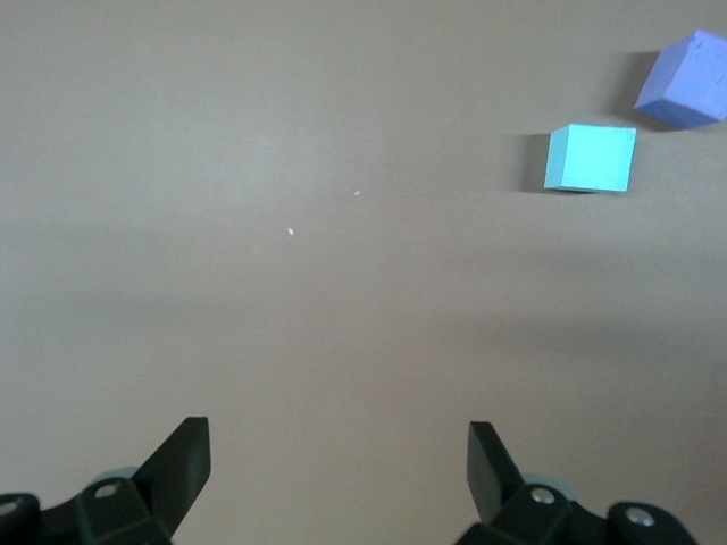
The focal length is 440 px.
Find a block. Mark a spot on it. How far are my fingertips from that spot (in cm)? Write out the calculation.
Where the fingertips would meet: at (339, 443), depth ≈ 16.4 cm
Block: at (588, 156), depth ≈ 41.8 cm
Ahead = object depth - fingertip depth = 41.8 - 16.4 = 25.4 cm
Right of the fingertips ≈ 22.3 cm
Down from the fingertips ≈ -17.8 cm
Distance = sqrt(ahead^2 + right^2 + down^2) = sqrt(25.4^2 + 22.3^2 + (-17.8)^2) = 38.2 cm
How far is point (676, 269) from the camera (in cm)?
48.6
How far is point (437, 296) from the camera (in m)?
0.513
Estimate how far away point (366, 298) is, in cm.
52.0
